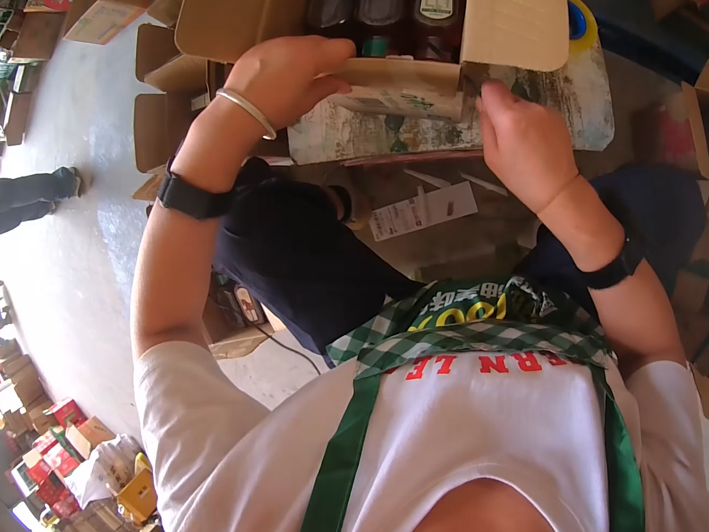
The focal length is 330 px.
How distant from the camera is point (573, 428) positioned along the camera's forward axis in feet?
0.515

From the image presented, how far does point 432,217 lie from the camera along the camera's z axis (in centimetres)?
75.3

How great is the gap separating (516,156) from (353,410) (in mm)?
220

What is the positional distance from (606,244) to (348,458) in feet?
0.821

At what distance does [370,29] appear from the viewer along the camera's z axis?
28.2 centimetres

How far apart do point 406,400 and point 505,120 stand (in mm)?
215

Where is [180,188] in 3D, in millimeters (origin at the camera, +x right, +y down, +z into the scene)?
(-129, -58, 215)

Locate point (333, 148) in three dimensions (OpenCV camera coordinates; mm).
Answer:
(-39, -208, 557)

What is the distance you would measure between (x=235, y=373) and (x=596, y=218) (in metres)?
1.215

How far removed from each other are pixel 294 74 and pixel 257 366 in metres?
1.012

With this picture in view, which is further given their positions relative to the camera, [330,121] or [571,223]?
[330,121]

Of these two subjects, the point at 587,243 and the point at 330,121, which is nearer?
the point at 587,243

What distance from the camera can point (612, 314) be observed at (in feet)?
0.735

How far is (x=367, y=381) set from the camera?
242 millimetres

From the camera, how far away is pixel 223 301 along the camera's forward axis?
2.363 ft

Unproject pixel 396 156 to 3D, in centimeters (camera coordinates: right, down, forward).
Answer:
(7.1, -18.8, 53.6)

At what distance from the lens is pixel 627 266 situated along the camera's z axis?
19.9cm

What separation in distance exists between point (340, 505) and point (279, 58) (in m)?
0.302

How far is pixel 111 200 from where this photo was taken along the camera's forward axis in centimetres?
113.3

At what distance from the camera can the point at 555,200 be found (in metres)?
0.217
